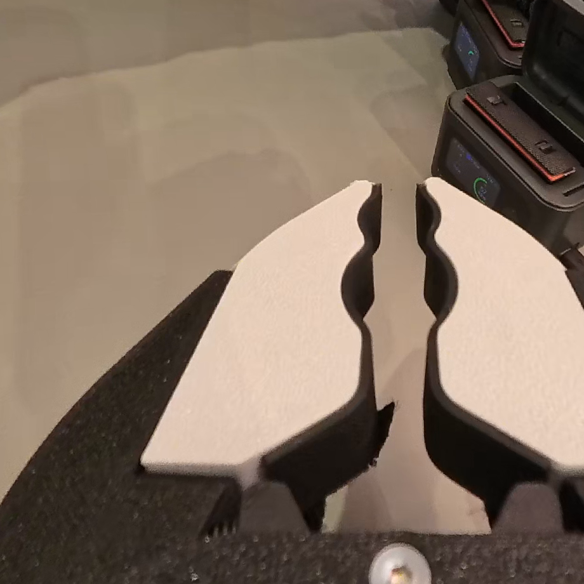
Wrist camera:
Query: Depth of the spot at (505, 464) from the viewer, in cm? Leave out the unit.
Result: 6.5
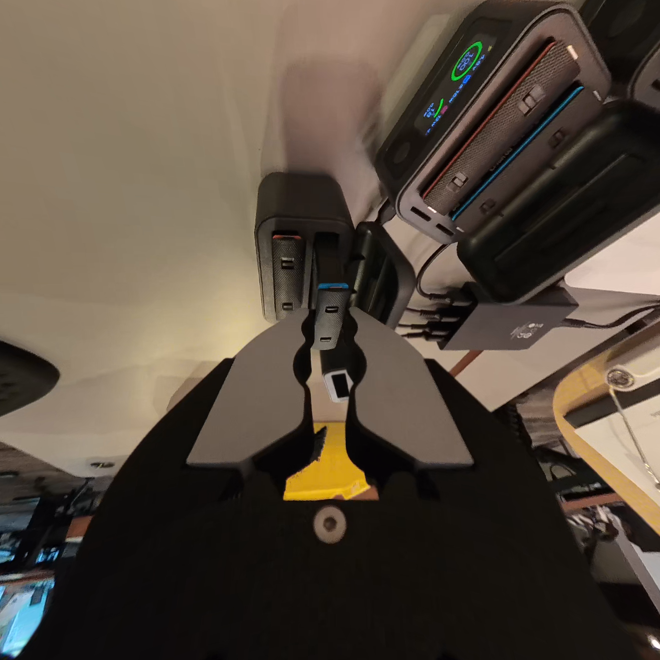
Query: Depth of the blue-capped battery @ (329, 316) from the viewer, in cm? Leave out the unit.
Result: 12.9
